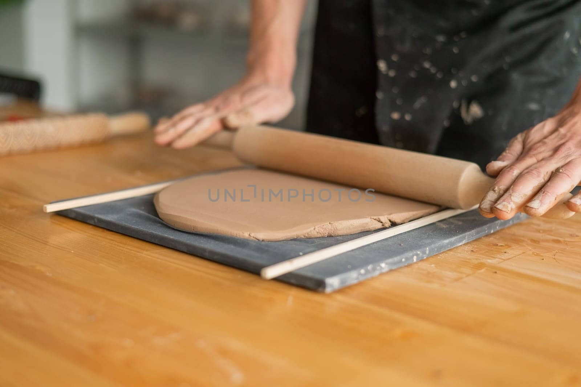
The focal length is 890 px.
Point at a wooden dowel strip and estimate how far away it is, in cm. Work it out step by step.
Position in the image: (353, 245)
Edges: (260, 275), (475, 207)
Size in pixels = sqrt((475 - 260)^2 + (275 - 207)^2) = 225 px
Physical size ≈ 20.3 cm
Distance = focal length * physical size / size in pixels = 890 * 20.3 / 225 = 80.3 cm
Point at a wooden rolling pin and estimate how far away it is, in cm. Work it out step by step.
Position in the image: (366, 166)
Edges: (207, 140), (573, 213)
Size in pixels = sqrt((573 - 207)^2 + (213 - 140)^2) = 373 px
Physical size ≈ 42.1 cm
Distance = focal length * physical size / size in pixels = 890 * 42.1 / 373 = 100.5 cm
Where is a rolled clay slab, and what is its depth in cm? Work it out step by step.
Position in the image: (279, 206)
Edges: (154, 201), (435, 211)
Size in pixels = sqrt((435 - 154)^2 + (211 - 201)^2) = 281 px
Physical size ≈ 29.1 cm
Distance = focal length * physical size / size in pixels = 890 * 29.1 / 281 = 92.2 cm
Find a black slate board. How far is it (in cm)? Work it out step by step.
Position in the image: (284, 250)
Edges: (61, 212), (521, 219)
Size in pixels = sqrt((521 - 61)^2 + (219 - 212)^2) = 460 px
Physical size ≈ 43.4 cm
Distance = focal length * physical size / size in pixels = 890 * 43.4 / 460 = 84.0 cm
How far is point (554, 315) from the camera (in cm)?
74.4
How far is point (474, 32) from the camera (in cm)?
120.9
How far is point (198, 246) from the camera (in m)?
0.83
